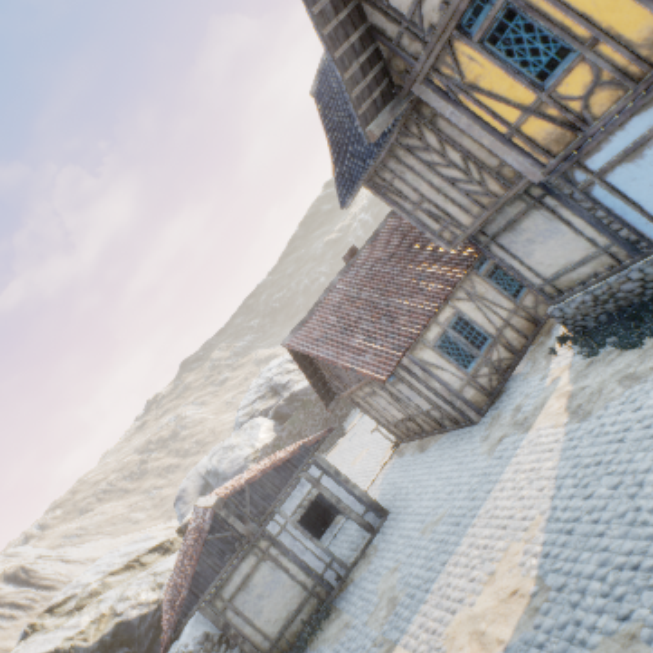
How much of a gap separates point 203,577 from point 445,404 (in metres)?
8.88

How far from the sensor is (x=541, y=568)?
10.4 meters

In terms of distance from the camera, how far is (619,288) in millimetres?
14390

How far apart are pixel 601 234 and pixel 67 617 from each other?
94.5ft

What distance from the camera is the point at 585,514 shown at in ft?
34.6

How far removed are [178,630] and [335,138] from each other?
14641 mm

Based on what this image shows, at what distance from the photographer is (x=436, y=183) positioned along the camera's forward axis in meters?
14.5

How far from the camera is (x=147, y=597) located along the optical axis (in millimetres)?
26409

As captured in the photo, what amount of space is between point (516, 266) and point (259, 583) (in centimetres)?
1151

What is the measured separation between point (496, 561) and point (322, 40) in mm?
10175

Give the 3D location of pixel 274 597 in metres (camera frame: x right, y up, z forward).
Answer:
(-1.65, -8.06, 16.92)

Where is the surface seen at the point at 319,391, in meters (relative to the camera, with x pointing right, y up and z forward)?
(-0.43, -2.50, 22.08)

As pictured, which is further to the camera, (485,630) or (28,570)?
(28,570)

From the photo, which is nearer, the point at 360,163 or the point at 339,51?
the point at 339,51

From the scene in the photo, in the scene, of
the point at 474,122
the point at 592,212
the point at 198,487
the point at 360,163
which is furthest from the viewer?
the point at 198,487

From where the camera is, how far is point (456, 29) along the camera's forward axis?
10128 mm

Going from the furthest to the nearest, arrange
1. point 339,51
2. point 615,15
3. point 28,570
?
point 28,570 > point 339,51 > point 615,15

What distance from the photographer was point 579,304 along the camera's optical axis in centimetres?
1555

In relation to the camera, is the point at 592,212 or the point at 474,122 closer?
the point at 474,122

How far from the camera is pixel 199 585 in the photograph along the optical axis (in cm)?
1644

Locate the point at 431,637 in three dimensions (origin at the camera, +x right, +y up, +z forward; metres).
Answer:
(1.94, -6.07, 11.56)

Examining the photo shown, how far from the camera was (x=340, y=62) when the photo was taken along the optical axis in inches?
420

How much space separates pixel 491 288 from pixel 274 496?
9.46 metres
